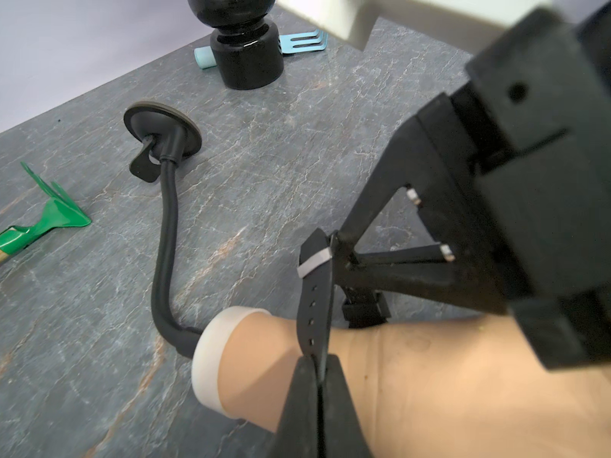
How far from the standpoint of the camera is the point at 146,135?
25.9cm

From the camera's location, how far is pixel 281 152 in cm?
27.1

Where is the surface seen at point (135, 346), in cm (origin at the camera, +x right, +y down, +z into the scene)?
(-11.5, 7.5, 17.8)

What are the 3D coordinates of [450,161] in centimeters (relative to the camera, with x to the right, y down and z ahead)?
(3.9, -1.7, 6.8)

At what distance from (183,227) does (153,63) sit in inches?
14.85

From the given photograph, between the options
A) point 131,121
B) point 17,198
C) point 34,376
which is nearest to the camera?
point 34,376

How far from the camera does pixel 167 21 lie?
18.04 inches

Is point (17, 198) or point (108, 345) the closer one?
point (108, 345)

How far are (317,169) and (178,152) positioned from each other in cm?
13.8

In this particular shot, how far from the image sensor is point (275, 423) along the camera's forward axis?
0.10 metres

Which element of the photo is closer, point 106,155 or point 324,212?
point 324,212

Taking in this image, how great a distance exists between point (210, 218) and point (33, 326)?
145 mm

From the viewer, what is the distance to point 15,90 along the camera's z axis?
0.38 m

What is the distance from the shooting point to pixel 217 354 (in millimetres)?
114

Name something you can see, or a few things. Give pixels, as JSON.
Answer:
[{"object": "small black rubber-strapped wristwatch", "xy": [313, 310]}]

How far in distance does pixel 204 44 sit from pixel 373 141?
39.4 centimetres

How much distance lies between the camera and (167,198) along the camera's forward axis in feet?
0.77

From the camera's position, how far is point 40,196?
0.28m
